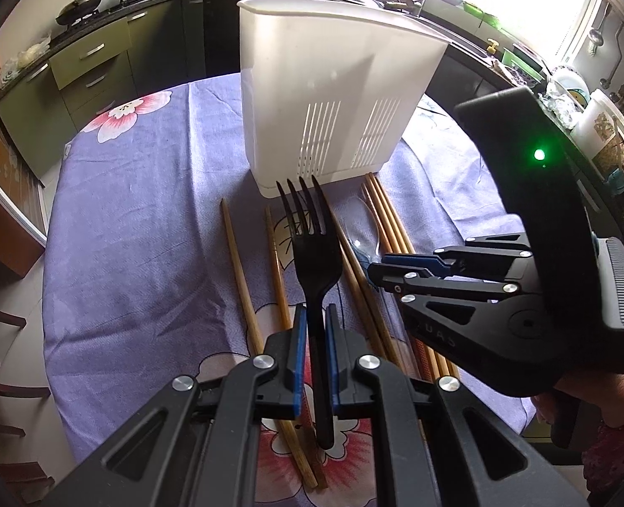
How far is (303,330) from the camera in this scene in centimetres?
10.4

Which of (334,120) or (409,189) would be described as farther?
(409,189)

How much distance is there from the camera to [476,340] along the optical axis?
7.1 centimetres

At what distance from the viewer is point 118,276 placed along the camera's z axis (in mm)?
168

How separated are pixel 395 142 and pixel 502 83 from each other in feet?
2.020

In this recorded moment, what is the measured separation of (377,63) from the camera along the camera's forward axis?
0.406 feet

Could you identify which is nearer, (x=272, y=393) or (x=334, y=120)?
(x=272, y=393)

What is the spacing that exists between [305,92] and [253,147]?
61 mm

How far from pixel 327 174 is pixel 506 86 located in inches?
26.80

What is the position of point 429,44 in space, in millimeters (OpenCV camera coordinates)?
(78, -138, 114)

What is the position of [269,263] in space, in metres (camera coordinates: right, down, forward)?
(-0.032, 0.008, 0.193)

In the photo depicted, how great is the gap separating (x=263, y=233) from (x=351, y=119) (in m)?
0.111

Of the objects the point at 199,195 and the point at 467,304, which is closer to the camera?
the point at 467,304

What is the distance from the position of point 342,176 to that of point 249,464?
22.8 cm

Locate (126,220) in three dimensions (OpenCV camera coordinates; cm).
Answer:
(-17.0, -3.0, 19.0)

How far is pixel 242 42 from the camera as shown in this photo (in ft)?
0.365

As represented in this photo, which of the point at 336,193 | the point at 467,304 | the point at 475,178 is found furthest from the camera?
the point at 475,178

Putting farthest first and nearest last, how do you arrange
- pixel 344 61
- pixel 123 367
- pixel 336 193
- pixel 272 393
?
1. pixel 336 193
2. pixel 123 367
3. pixel 344 61
4. pixel 272 393

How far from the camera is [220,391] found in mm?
66

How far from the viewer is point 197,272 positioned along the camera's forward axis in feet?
0.592

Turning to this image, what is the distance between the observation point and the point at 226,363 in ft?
0.510

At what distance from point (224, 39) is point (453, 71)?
1141 mm

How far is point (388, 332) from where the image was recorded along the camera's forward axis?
0.182m
